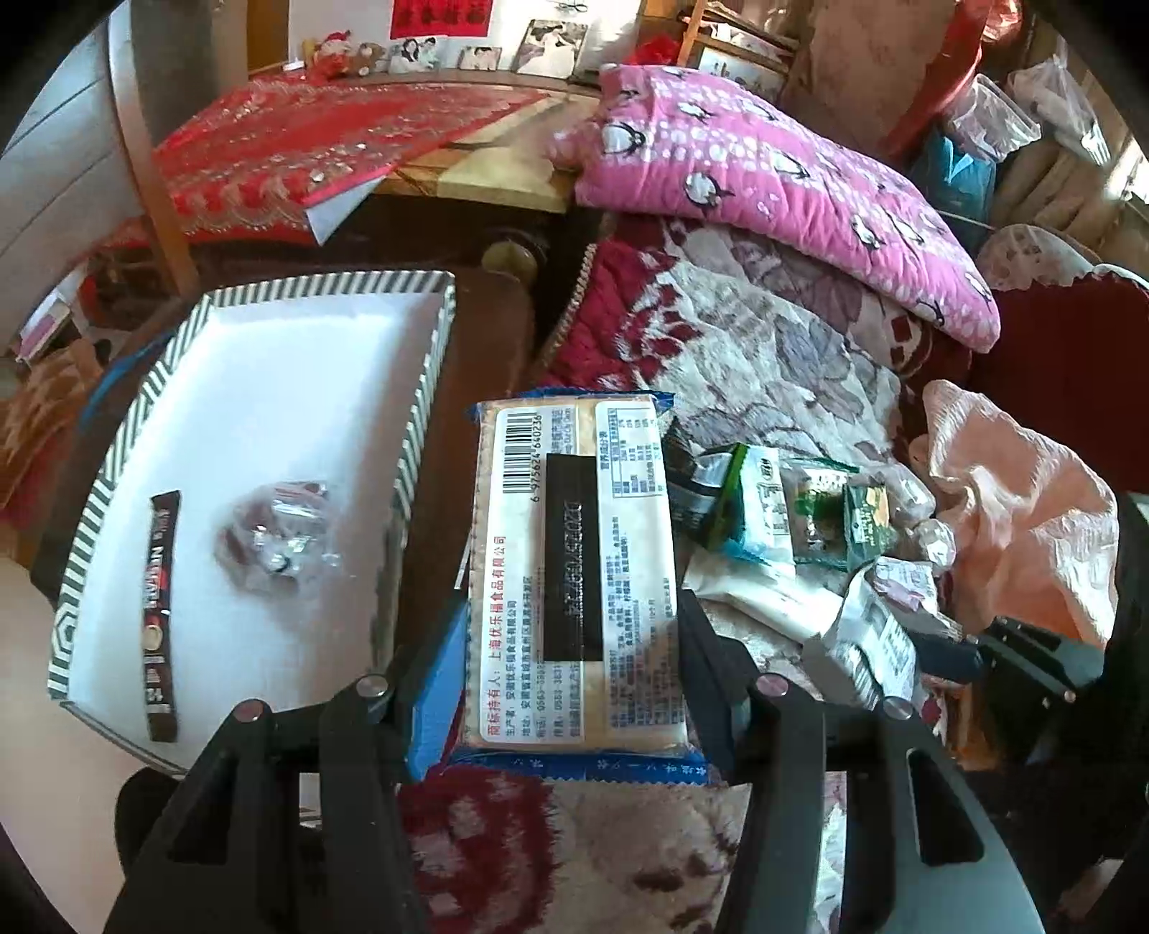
[request] The red cloth located at column 317, row 144 — depth?
A. 147 centimetres B. 49 centimetres C. 85 centimetres
[reply] B.
[request] The blue-edged cracker packet located at column 571, row 575 — depth?
A. 11 centimetres B. 5 centimetres C. 8 centimetres D. 4 centimetres
[reply] A.
[request] The pink penguin-print quilt located at column 776, row 180 — depth?
A. 34 centimetres B. 57 centimetres C. 20 centimetres D. 96 centimetres
[reply] A.
[request] The striped white box located at column 424, row 403 — depth?
A. 11 centimetres B. 23 centimetres C. 51 centimetres
[reply] B.
[request] Can you estimate how wide the blue-edged cracker packet located at column 571, row 575 actually is?
A. 3 centimetres B. 2 centimetres C. 5 centimetres
[reply] C.
